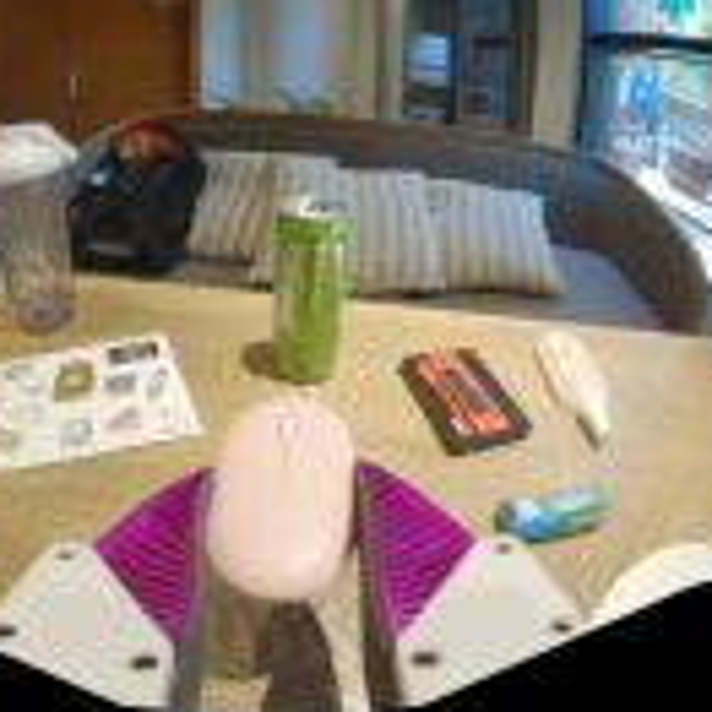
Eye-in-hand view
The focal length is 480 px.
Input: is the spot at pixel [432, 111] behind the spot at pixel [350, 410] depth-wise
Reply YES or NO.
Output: YES.
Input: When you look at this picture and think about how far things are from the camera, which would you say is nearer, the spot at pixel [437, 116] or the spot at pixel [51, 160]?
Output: The spot at pixel [51, 160].
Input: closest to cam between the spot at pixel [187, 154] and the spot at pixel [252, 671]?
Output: The spot at pixel [252, 671].
